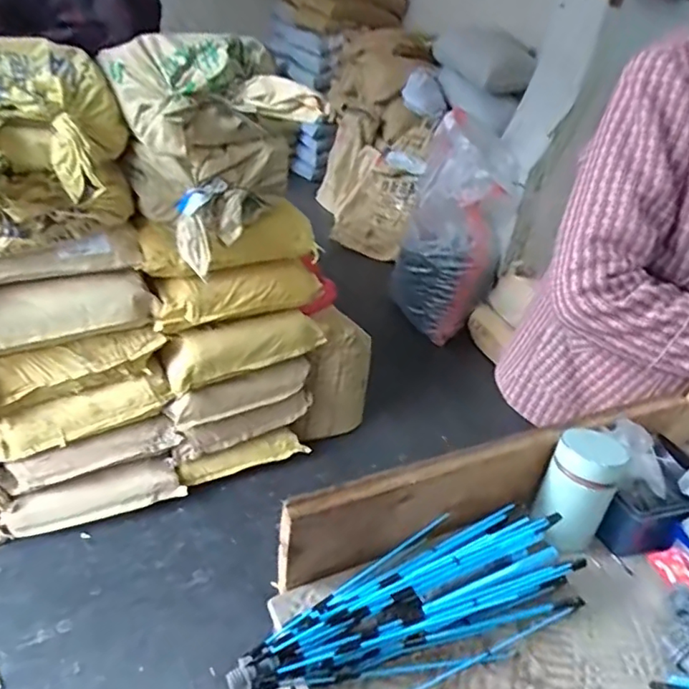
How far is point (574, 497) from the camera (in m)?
0.54
